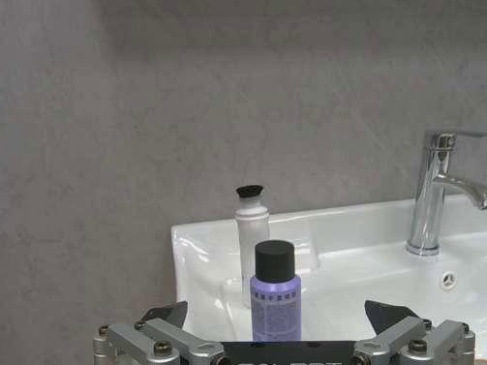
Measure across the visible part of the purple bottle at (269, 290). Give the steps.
Actual size ≈ 4.3 cm
Edge pixels: (250, 290), (300, 290)
Size in pixels = 300 - 250 = 50 px
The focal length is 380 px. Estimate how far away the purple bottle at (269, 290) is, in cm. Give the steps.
Depth = focal length × actual size / size in pixels = 380 × 4.3 / 50 = 32.7 cm
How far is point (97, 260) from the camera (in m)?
0.57
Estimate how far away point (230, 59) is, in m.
0.54
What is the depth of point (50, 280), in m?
0.56
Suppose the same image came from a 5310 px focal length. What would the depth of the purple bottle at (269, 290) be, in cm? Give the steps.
Depth = focal length × actual size / size in pixels = 5310 × 4.3 / 50 = 456.7 cm
